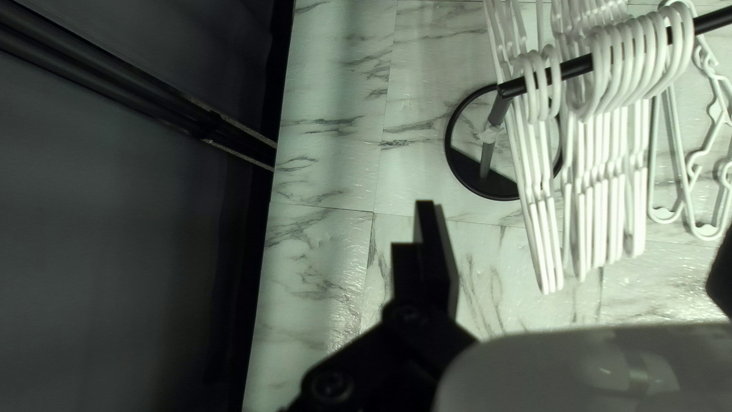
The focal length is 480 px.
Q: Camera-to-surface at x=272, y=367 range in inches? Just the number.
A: 27.3
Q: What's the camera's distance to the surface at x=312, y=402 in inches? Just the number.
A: 3.7
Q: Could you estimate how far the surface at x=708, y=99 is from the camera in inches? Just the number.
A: 24.4
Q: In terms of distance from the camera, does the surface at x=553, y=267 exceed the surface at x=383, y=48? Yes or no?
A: No.
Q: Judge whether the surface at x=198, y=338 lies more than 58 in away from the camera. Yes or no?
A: No.
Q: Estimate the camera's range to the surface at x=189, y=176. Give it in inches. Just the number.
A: 28.7
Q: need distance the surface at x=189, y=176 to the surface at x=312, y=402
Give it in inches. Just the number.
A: 27.0
